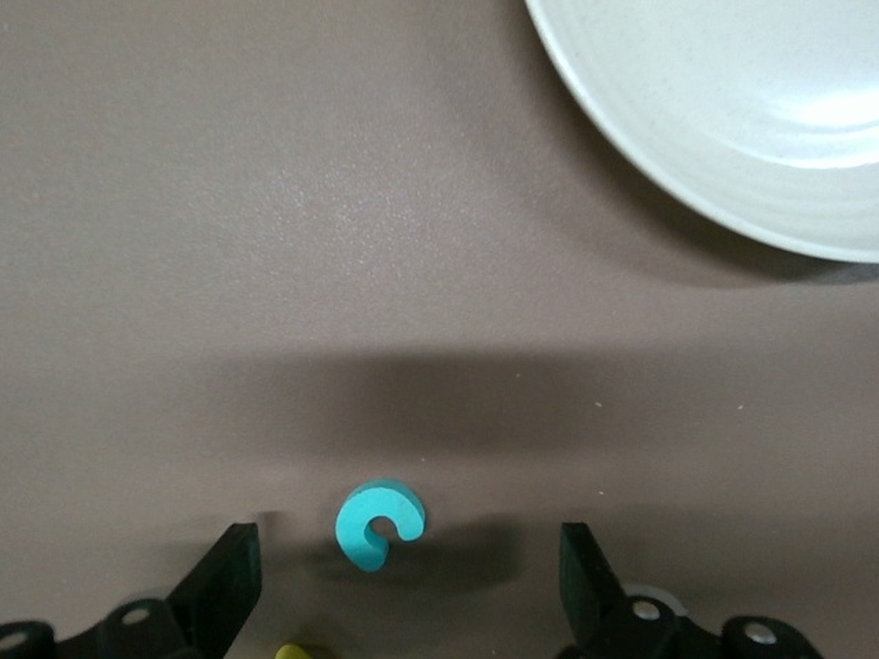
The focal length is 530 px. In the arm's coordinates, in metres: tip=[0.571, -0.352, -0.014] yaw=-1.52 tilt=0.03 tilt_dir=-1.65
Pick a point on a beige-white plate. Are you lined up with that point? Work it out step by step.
Beige-white plate: pixel (769, 124)
Where the gripper would land: (410, 536)
Offset right in the image ≈ 0.106 m
Offset up in the image ≈ 0.122 m
Image right, in the arm's axes = (cos(yaw), sin(yaw)) = (cos(-1.52), sin(-1.52)) = (0.051, -0.999)
Image up, in the arm's axes = (-sin(yaw), cos(yaw)) = (0.999, 0.051)
Move = offset right * image right + offset up * image up = 0.106 * (0.051, -0.999) + 0.122 * (0.999, 0.051) = (0.127, -0.100) m
Target = tip + move = (0.571, -0.352) + (0.127, -0.100) = (0.698, -0.452) m
Length of the move = sqrt(0.127^2 + (-0.100)^2) = 0.162 m
Lined up (within 0.02 m)? 0.162 >= 0.02, so no
